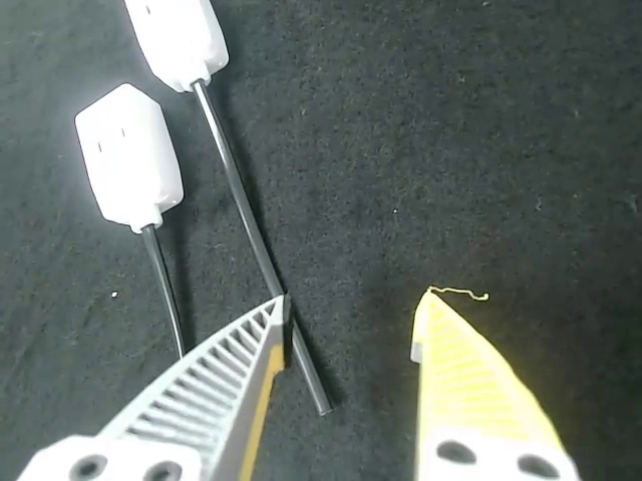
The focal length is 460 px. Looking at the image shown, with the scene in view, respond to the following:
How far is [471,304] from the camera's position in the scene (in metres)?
0.140

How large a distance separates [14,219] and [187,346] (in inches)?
4.38

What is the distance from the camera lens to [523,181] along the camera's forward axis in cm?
14.3

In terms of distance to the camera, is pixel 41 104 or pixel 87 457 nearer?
pixel 87 457

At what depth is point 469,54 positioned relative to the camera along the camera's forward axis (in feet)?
0.517

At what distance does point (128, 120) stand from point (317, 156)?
73 millimetres

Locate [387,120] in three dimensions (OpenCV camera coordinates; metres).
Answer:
(0.028, -0.040, 0.162)

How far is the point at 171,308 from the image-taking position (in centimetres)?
17.1

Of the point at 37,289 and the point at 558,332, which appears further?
the point at 37,289

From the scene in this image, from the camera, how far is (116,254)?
0.187 meters

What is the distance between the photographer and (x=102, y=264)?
188mm

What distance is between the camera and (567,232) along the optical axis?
5.37 inches

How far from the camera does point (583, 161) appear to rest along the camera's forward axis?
5.48 inches

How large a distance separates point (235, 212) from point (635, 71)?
0.458 ft

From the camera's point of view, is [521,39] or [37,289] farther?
[37,289]

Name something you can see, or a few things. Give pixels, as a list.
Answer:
- socket cord [242,200]

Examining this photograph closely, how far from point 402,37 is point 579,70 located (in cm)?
5.9

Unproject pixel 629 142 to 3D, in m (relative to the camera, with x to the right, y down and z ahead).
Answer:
(0.095, -0.027, 0.136)
